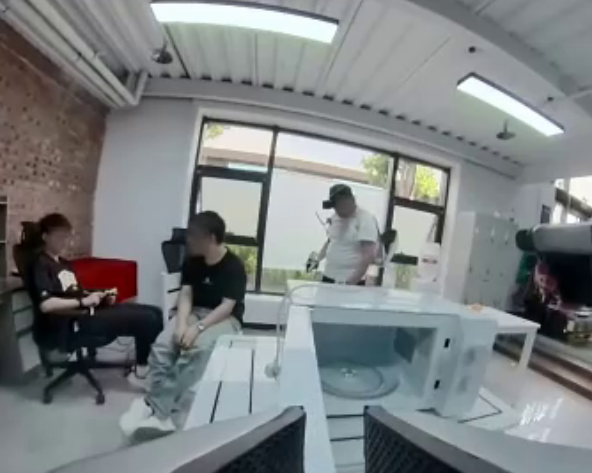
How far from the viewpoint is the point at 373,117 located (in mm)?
3289

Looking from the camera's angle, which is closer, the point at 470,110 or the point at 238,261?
the point at 238,261

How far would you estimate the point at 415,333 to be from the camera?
589 mm

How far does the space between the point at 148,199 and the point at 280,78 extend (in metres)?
2.075

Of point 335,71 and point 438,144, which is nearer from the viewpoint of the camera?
point 335,71

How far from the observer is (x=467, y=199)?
3586 mm

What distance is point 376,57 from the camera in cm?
224.1

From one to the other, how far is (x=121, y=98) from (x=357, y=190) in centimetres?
312.3

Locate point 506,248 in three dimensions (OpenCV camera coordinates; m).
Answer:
(3.005, 0.093, 3.168)

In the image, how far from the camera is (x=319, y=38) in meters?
1.682

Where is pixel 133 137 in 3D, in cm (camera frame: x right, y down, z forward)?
(-200.2, -125.4, 310.2)

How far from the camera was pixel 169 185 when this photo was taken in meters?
3.181

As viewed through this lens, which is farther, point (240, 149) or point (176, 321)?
point (240, 149)

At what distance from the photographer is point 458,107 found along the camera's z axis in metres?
2.654

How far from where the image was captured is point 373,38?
2.000m

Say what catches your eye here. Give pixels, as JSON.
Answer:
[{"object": "round glass turntable", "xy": [358, 379]}]

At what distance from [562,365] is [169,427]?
4.022 m

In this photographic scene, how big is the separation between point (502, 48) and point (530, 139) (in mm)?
2034
